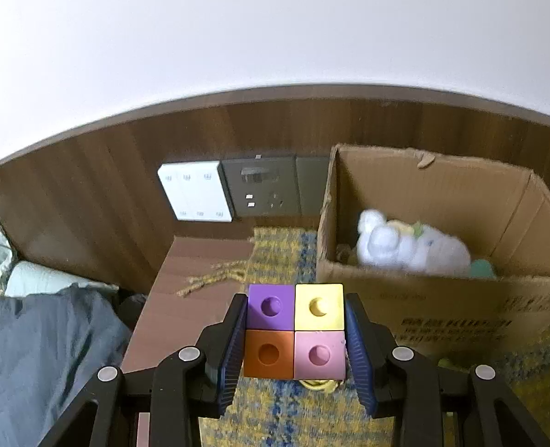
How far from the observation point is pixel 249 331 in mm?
108

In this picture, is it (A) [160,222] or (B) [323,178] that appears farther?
(A) [160,222]

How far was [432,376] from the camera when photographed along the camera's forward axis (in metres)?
0.061

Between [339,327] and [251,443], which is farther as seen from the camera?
[251,443]

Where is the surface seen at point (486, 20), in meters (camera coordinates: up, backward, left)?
(0.228, -0.181, -0.225)

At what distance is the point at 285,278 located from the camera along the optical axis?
1.122ft

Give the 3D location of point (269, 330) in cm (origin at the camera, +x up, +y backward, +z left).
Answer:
(-4.2, -10.7, 0.3)

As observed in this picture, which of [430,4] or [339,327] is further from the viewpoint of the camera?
[430,4]

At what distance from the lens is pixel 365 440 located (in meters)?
0.219

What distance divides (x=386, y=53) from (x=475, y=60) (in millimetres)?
109

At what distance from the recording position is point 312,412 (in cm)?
25.2

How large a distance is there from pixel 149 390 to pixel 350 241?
0.295 m

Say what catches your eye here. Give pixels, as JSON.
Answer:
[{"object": "open cardboard box", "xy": [459, 308]}, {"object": "white plush toy", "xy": [409, 246]}]

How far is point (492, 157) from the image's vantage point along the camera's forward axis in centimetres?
24.6

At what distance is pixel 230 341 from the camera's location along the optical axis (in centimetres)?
8.8

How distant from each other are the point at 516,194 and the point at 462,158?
9.2 centimetres

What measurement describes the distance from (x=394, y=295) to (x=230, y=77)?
286mm

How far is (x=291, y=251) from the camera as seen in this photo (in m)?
0.364
